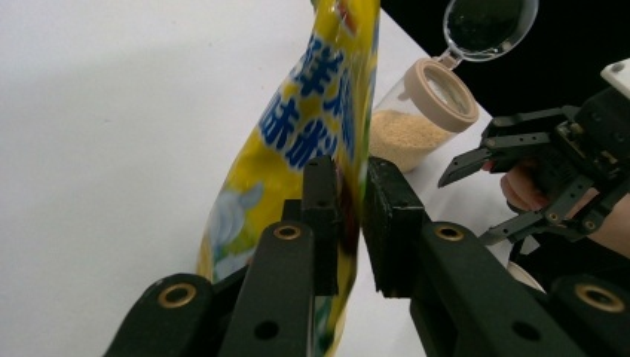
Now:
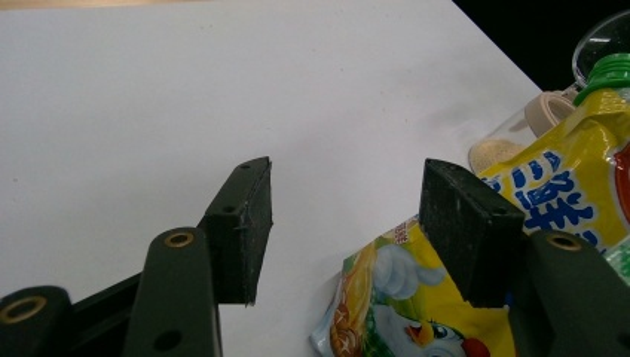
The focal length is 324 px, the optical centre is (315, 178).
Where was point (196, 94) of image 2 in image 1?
out of view
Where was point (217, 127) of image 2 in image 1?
[27, 127]
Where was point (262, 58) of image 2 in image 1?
[99, 35]
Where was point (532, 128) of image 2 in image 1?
[412, 99]
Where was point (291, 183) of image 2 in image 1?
[142, 187]
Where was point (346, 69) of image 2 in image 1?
[217, 44]
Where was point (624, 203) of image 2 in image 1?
moved
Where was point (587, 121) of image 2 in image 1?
moved
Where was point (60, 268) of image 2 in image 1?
out of view
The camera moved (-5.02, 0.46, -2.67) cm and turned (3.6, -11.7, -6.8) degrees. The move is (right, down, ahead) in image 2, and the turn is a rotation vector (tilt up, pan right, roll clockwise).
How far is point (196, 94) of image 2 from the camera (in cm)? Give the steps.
In image 1: out of view, so can't triangulate
Depth ≈ 26.1 cm
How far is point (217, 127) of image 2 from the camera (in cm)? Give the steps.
In image 1: (27, 127)
Lens distortion: small
Without the rotation = (27, 127) rotated by (-3.6, 11.7, 6.8) degrees = (136, 128)
Disparity in x = 136 - 217 = -81 px
Pixels from centre = 136 - 315 = -179 px
Depth = (focal length · move right - pixels from centre · move ahead) / disparity = (324 · (-5.02) - (-179) · (-2.67)) / (-81) = (-1626.48 - 477.93) / (-81) = -2104.41 / (-81) = 26.0 cm
